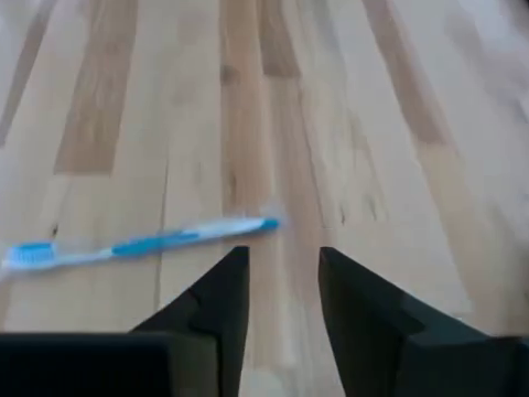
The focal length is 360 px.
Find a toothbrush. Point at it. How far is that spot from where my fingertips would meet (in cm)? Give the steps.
Where the fingertips would meet: at (285, 260), depth ~ 10.9 cm
Toothbrush: at (31, 257), depth ~ 24.4 cm
Ahead = object depth - fingertip depth = 24.4 - 10.9 = 13.5 cm
Right of the fingertips ~ -16.1 cm
Down from the fingertips ~ 2.1 cm
Total distance = sqrt(ahead**2 + right**2 + down**2) = sqrt(13.5**2 + (-16.1)**2 + 2.1**2) = 21.1 cm
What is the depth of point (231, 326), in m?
0.072
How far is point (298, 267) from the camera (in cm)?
25.7
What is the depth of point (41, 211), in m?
0.262
